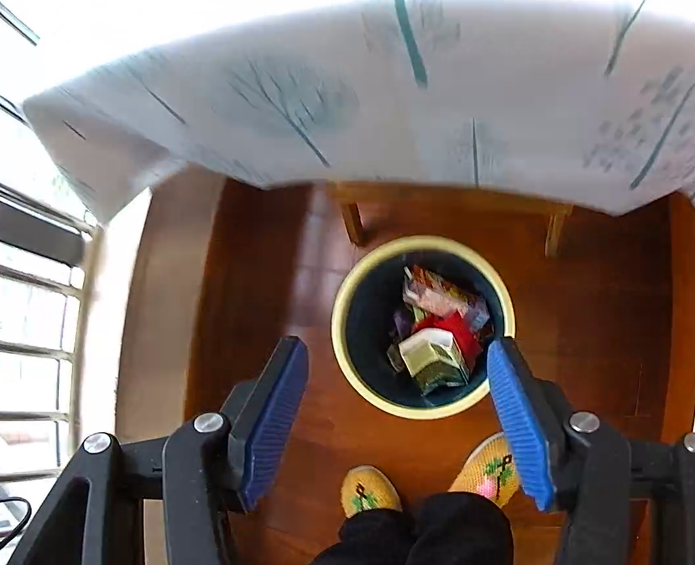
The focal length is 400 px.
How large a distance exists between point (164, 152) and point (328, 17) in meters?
0.270

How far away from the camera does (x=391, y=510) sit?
0.643 metres

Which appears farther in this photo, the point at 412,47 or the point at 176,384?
the point at 176,384

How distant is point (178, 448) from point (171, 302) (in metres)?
0.741

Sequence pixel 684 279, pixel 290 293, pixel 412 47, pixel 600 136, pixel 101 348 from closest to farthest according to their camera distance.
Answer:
pixel 412 47, pixel 600 136, pixel 684 279, pixel 101 348, pixel 290 293

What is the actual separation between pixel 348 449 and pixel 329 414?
81mm

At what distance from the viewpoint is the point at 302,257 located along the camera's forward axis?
0.866 meters

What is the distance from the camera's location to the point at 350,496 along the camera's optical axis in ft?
2.315

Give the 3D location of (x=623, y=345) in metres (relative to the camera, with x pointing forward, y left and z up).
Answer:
(0.634, -0.516, -0.137)

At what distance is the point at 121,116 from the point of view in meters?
0.271

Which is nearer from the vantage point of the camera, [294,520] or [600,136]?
[600,136]

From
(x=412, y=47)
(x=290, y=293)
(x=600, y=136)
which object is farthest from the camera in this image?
(x=290, y=293)

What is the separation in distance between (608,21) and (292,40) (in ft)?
0.494

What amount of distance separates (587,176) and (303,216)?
69.5 centimetres

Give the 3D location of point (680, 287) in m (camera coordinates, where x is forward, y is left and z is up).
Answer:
(0.464, -0.504, -0.025)

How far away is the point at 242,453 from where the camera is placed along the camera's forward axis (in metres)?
0.078

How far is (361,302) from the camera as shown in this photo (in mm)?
569

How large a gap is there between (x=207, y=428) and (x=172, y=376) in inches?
30.32

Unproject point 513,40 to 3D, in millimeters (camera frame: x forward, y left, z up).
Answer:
(144, -72, 107)

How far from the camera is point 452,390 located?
1.966 ft

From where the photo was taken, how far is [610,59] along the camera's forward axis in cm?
13.5

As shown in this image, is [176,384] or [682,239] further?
[176,384]

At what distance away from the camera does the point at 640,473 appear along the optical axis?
0.061 meters
